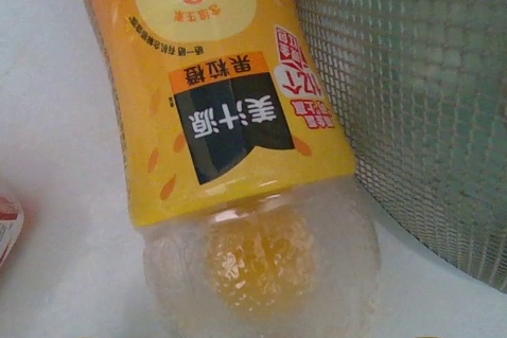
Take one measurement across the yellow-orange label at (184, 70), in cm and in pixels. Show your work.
True size ~ 4.8 cm
Edges: (114, 86), (304, 43)
Apparent size = sqrt((304 - 114)**2 + (86 - 43)**2) = 195 px
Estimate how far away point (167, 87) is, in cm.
9.2
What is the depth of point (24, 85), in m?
0.148
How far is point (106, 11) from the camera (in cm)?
9.9
